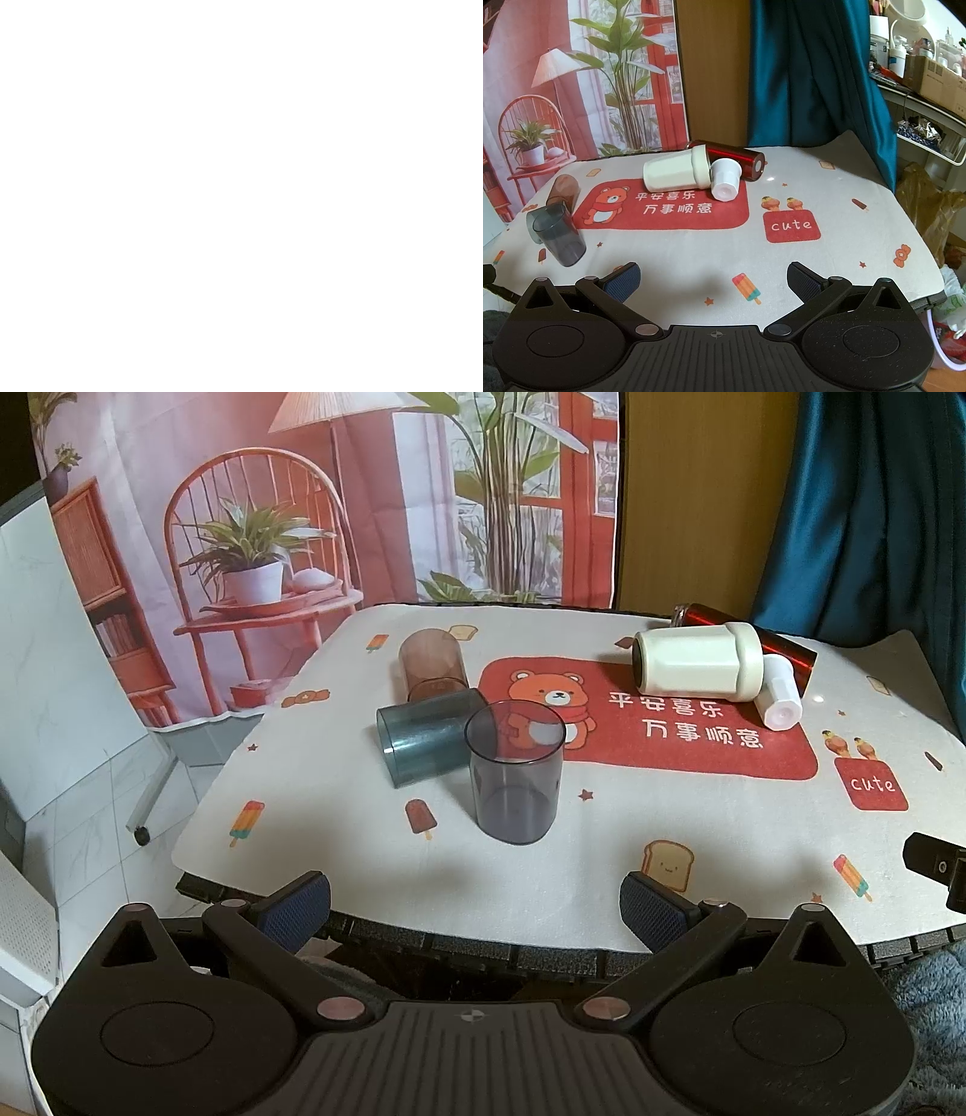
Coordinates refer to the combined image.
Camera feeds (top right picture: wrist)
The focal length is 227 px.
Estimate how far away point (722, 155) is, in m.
0.475
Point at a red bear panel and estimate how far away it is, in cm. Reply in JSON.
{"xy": [664, 208], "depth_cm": 43.1}
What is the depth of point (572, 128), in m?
0.735
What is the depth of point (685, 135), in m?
0.830
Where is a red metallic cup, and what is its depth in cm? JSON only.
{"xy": [739, 158], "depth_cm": 45.3}
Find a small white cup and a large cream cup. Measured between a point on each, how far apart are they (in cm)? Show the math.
Small white cup: at (726, 178), depth ≈ 40.4 cm
Large cream cup: at (676, 172), depth ≈ 42.2 cm
Difference in the image plane ≈ 9.4 cm
Depth difference = 42.2 − 40.4 = 1.8 cm
Distance = √(difference in the image plane² + depth difference²) = √(9.4² + 1.8²) = 9.6 cm
